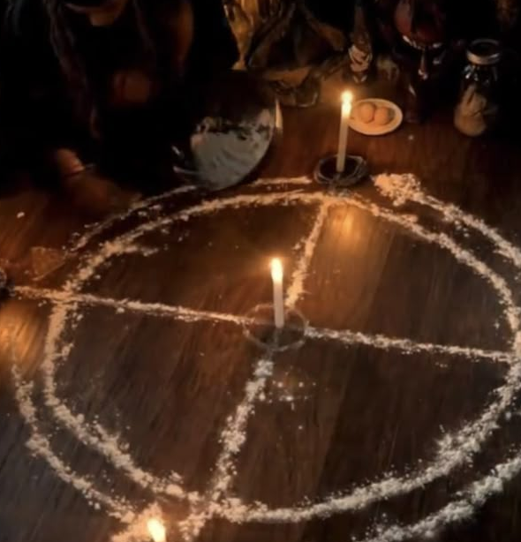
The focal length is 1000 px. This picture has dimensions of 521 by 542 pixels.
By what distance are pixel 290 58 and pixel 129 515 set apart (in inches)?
57.4

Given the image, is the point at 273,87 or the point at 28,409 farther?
the point at 273,87

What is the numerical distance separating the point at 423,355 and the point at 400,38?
1056mm

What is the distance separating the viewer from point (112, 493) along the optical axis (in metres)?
1.91

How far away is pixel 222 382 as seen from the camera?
6.90 feet

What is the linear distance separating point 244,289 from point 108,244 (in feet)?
1.22

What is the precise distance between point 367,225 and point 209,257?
40 cm

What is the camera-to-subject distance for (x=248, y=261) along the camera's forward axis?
93.1 inches

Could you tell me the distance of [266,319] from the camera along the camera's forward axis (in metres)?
2.22

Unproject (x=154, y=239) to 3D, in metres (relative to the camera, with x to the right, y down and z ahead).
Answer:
(-0.26, -0.08, 2.43)

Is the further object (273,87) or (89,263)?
(273,87)

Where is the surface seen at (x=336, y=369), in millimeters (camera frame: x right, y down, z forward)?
(160, 209, 2109)

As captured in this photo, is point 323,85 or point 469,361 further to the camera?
point 323,85

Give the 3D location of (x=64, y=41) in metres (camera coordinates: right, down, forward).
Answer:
(-0.47, -0.55, 2.40)

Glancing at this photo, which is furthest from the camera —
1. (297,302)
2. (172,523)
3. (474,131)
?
(474,131)

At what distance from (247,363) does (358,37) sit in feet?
3.69

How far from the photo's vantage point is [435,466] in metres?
1.92

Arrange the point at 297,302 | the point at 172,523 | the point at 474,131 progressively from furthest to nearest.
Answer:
1. the point at 474,131
2. the point at 297,302
3. the point at 172,523

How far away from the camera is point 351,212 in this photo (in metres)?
2.47

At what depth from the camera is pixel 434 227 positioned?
242cm

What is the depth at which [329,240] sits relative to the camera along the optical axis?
2.41 meters

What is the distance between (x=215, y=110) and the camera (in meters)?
2.71

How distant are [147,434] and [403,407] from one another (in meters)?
0.52
